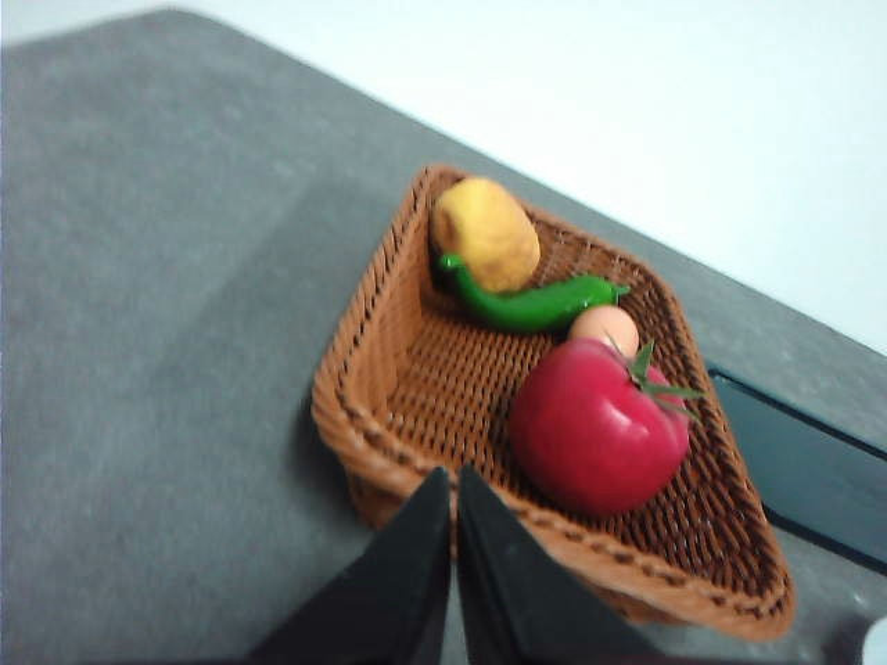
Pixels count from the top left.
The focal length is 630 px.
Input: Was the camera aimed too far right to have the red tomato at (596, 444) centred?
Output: no
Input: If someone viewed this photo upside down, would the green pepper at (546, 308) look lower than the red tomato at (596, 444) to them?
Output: yes
